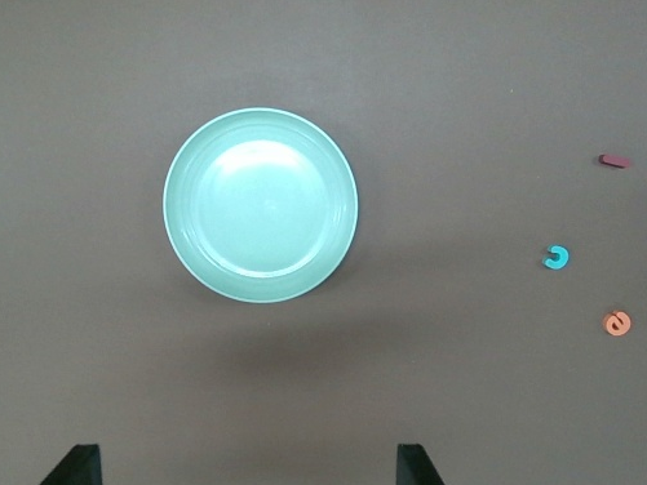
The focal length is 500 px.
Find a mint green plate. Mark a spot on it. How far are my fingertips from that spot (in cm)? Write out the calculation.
Where the fingertips would meet: pixel (250, 455), depth ≈ 16.4 cm
Mint green plate: pixel (258, 196), depth ≈ 52.1 cm
Ahead = object depth - fingertip depth = 52.1 - 16.4 = 35.7 cm
Right of the fingertips ≈ -1.3 cm
Down from the fingertips ≈ -13.4 cm
Total distance = √(ahead² + right² + down²) = √(35.7² + (-1.3)² + (-13.4)²) = 38.2 cm
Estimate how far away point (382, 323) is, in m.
0.548
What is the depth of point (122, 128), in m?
0.521
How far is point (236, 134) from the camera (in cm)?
50.6
